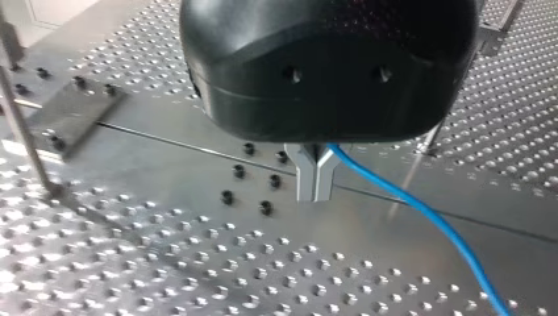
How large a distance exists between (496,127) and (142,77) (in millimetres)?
372

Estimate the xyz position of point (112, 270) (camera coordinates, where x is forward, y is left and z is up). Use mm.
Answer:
(251, 106, -65)

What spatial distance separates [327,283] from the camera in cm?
26.4

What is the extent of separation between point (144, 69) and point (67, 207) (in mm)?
187

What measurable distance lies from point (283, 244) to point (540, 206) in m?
0.232

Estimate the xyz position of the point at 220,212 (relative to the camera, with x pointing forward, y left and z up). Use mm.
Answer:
(295, 46, -34)

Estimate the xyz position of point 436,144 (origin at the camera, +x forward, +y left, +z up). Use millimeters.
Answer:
(391, -150, 22)

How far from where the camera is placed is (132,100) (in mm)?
375

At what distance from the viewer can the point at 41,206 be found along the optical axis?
0.913ft

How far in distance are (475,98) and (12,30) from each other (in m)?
0.446

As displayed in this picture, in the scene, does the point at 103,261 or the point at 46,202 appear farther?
the point at 46,202

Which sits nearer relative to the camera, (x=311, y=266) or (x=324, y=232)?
(x=311, y=266)

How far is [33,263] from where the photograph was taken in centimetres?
24.7

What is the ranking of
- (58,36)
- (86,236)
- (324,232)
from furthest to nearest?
1. (58,36)
2. (324,232)
3. (86,236)

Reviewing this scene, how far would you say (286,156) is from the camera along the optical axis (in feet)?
1.118

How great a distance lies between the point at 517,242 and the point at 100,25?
1.568 ft

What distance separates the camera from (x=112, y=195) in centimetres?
29.3

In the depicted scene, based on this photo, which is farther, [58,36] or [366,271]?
[58,36]

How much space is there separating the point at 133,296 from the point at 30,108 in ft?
0.692

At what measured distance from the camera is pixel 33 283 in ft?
0.781

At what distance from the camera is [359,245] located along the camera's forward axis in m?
0.290

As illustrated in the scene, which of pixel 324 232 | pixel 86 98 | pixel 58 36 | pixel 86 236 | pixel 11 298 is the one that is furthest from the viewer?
pixel 58 36

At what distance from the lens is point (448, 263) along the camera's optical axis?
28.9 centimetres
